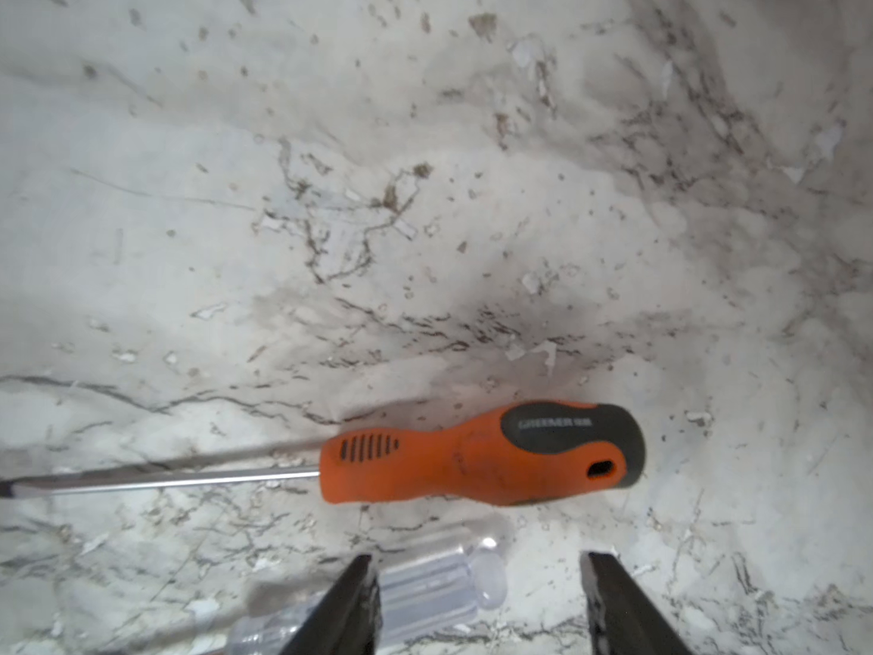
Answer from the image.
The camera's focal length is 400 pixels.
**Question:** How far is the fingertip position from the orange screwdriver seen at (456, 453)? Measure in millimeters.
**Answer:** ~29 mm.

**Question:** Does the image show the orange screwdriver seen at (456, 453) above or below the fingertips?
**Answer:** Above.

